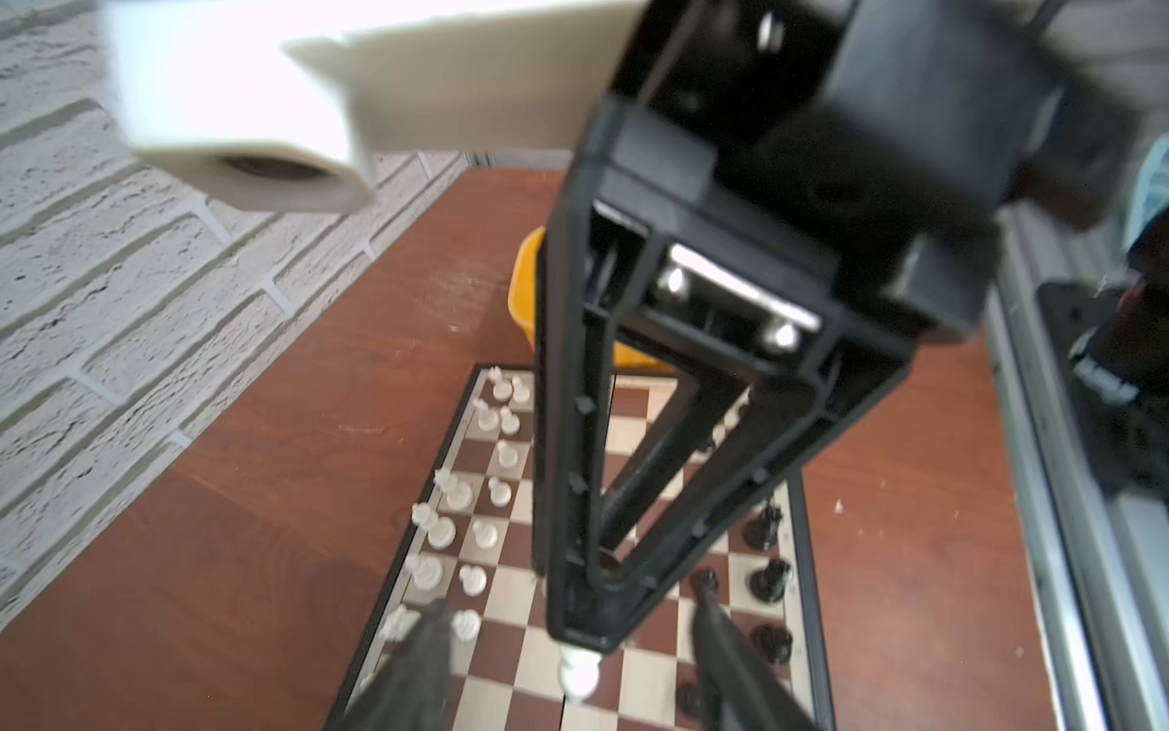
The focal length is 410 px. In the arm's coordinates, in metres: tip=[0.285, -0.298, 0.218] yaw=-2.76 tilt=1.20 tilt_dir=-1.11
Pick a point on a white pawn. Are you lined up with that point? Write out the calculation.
White pawn: at (472, 577)
Going straight down, the gripper lands at: (571, 618)
Offset right in the picture ≈ -0.107 m
Offset up in the picture ≈ 0.070 m
Picture right, in the arm's axes = (cos(yaw), sin(yaw)) = (cos(-2.76), sin(-2.76)) = (-0.928, -0.372)
Picture up, in the arm's axes = (-sin(yaw), cos(yaw)) = (0.372, -0.928)
Move = offset right × picture right + offset up × picture up = -0.107 × (-0.928, -0.372) + 0.070 × (0.372, -0.928) = (0.125, -0.025) m
Target = tip + move = (0.285, -0.298) + (0.125, -0.025) = (0.410, -0.323) m
Distance to move = √(0.125² + (-0.025)²) = 0.127 m
Lined up (within 0.02 m)? 0.127 ≥ 0.02, so no
